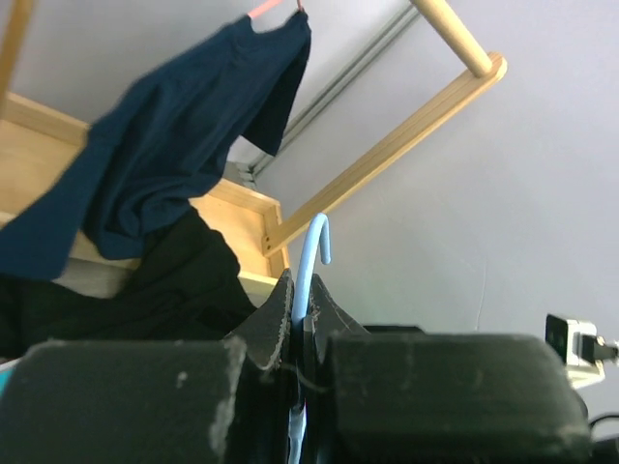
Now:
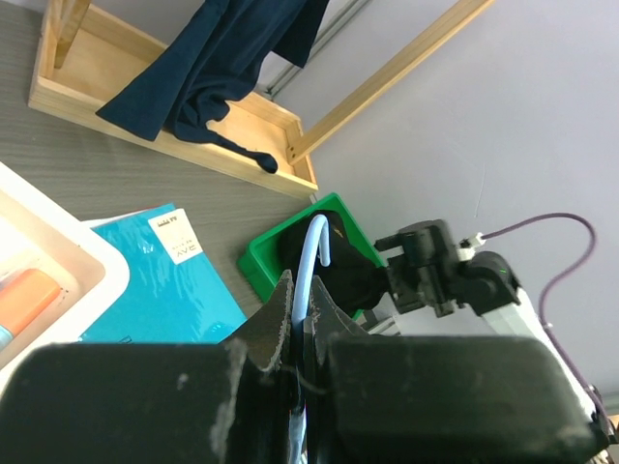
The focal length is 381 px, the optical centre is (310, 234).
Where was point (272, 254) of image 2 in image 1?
hidden
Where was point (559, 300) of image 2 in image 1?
hidden
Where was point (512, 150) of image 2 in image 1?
[516, 255]
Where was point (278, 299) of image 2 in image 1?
on the gripper
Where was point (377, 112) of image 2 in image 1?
[363, 200]
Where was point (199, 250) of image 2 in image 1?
hidden
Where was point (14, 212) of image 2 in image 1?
out of view
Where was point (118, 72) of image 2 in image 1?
[58, 172]
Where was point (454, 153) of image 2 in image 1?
[448, 252]
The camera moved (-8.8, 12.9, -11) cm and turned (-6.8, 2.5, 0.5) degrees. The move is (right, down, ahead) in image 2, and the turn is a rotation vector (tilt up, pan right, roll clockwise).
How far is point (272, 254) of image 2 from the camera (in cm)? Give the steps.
Match in image 1: hidden, so can't triangulate
Depth ≈ 75.6 cm
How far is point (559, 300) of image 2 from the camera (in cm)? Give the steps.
Match in image 1: hidden, so can't triangulate
Depth ≈ 75.4 cm
